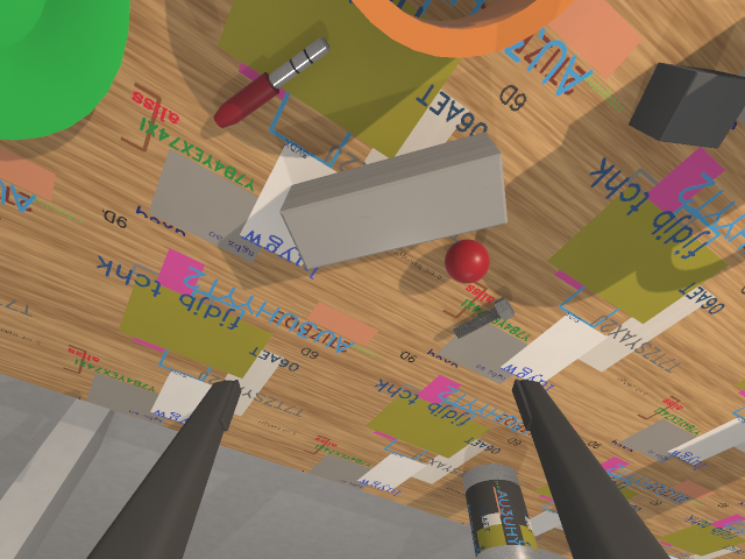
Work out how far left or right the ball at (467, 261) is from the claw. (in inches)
right 2 inches

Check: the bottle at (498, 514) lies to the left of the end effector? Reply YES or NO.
NO

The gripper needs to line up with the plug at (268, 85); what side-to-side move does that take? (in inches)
left 2 inches

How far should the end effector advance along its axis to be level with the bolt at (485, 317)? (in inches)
4 inches

